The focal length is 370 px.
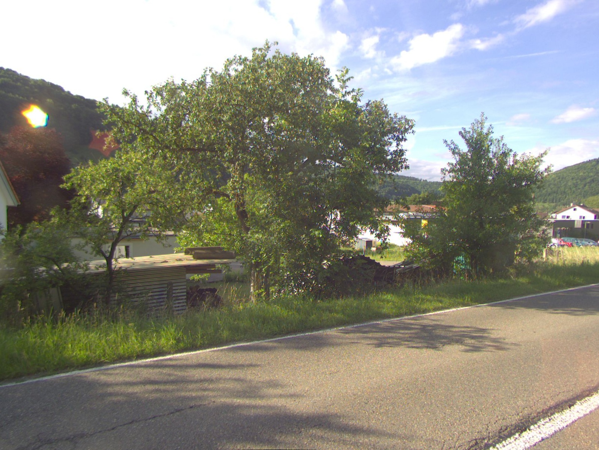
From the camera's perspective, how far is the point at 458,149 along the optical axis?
14.2 metres

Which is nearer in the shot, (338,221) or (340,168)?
(340,168)

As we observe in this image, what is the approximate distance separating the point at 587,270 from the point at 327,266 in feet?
32.1

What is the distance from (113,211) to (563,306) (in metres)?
8.46

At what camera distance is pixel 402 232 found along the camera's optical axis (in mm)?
12455

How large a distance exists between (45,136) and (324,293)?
28.6m

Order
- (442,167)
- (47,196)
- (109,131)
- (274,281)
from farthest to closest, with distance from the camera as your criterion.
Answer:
1. (47,196)
2. (442,167)
3. (109,131)
4. (274,281)

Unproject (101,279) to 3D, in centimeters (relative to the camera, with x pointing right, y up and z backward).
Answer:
(-392, -103, -705)

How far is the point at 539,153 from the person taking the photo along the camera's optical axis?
1213cm

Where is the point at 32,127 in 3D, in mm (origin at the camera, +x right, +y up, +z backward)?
(-20303, 7124, -26964)

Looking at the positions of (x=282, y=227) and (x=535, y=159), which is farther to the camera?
(x=535, y=159)

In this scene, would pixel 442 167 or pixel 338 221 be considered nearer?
pixel 338 221

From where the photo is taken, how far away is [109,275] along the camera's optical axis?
7316 mm

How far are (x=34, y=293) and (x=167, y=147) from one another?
14.9 ft

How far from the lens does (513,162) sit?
461 inches

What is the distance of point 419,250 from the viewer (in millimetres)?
12123

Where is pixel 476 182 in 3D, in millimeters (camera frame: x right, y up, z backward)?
(5972, 1379, -12916)

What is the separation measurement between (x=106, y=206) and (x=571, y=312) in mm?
8904

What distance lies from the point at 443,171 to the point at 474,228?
2.07 meters

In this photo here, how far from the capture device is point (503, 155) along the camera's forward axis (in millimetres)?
12887

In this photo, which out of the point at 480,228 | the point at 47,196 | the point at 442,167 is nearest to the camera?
the point at 480,228

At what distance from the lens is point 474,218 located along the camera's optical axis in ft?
41.7

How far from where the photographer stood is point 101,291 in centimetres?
651
